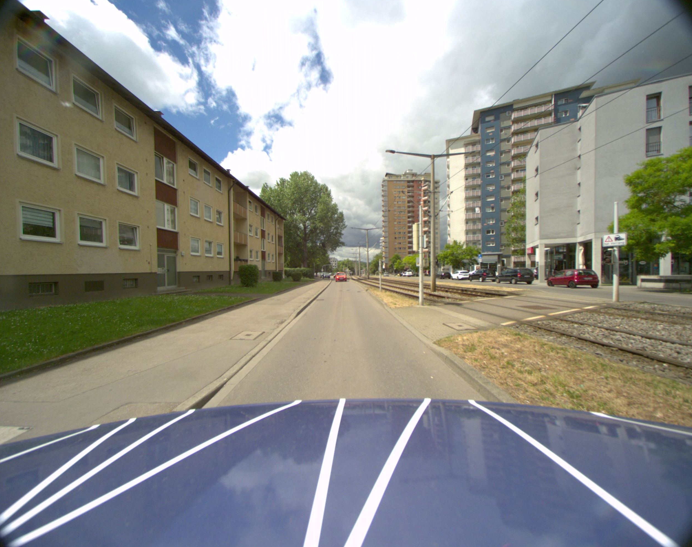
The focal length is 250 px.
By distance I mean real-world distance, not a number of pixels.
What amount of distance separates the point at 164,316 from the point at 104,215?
6.83 meters

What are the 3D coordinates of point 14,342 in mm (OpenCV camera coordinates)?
(-6618, 1378, 4931)

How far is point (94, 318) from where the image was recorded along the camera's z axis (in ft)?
23.6

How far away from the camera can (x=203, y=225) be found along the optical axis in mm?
18527

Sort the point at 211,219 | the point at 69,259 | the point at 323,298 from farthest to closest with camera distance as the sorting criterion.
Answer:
the point at 211,219, the point at 323,298, the point at 69,259

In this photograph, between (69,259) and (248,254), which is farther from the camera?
(248,254)

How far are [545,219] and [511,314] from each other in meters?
26.0

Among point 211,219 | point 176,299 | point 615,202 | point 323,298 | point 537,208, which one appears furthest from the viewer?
point 537,208

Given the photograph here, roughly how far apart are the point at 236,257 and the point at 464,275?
30.7 metres

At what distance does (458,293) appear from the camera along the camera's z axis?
16.5 metres

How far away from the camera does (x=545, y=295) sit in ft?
44.0

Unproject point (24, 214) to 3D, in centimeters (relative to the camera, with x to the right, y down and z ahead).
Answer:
(-1080, -197, 832)

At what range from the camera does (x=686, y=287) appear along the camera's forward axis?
614 inches

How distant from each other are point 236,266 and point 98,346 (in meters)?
19.5

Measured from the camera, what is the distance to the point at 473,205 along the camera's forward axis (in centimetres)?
6289

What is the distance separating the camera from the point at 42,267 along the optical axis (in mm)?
8688

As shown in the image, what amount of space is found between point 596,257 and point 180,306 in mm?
31498

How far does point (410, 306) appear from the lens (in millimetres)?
10217

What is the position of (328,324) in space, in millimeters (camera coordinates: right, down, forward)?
(-566, 1623, 7956)

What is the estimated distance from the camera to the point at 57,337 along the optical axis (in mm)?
5384

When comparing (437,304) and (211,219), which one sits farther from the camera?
(211,219)

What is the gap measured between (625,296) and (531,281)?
505 inches

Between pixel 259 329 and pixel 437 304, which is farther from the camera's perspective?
pixel 437 304
